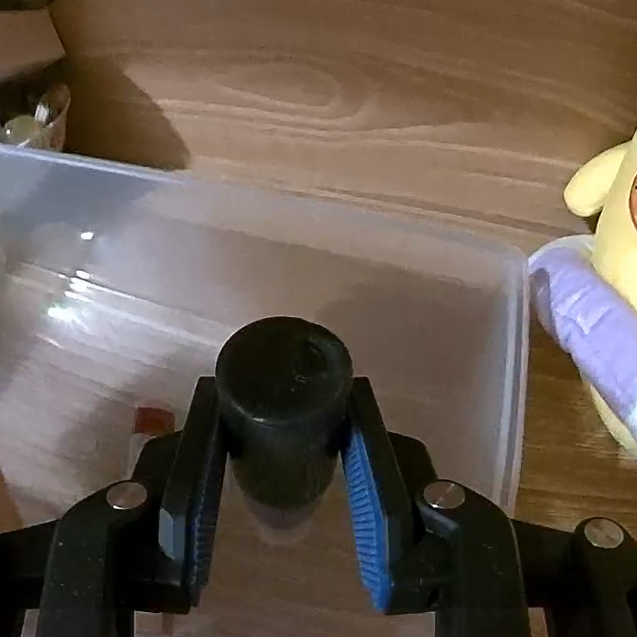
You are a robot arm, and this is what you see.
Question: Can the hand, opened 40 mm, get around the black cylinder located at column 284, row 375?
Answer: Yes.

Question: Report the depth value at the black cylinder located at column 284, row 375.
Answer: 98 mm.

